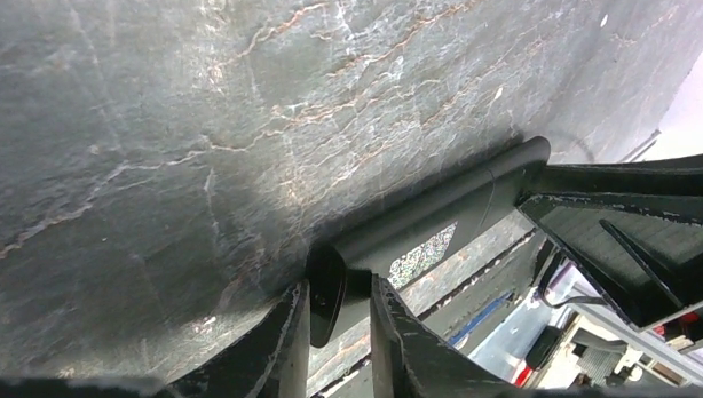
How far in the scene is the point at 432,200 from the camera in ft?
0.568

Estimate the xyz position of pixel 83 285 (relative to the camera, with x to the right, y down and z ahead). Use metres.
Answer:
(-0.049, 0.016, 0.088)

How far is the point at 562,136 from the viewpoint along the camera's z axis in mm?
297

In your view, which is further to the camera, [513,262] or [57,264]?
[513,262]

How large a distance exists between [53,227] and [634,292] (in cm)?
23.7

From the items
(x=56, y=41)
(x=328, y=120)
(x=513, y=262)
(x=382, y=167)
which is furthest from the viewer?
(x=513, y=262)

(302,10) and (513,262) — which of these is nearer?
(302,10)

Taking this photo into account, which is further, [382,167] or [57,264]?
[382,167]

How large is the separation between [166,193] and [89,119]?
2.2 cm

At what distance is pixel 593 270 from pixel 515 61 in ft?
0.354

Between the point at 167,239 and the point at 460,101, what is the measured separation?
110 millimetres

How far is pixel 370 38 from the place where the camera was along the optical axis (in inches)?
4.57

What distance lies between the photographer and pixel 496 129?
0.208 metres

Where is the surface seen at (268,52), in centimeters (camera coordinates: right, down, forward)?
(-1.6, -2.8, 9.5)

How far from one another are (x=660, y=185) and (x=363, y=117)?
0.167 m

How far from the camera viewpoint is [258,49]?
0.093 m

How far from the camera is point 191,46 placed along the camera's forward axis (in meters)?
0.082

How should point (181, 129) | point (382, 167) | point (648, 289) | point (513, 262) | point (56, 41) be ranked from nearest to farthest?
point (56, 41) → point (181, 129) → point (382, 167) → point (648, 289) → point (513, 262)

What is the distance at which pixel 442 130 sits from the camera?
0.168 metres

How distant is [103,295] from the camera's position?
0.093 meters

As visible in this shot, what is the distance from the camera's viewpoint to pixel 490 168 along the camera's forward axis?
0.202 metres

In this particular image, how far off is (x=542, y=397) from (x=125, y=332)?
9.0 cm

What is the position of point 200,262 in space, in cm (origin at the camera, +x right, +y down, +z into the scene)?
(-3.4, 1.4, 11.0)
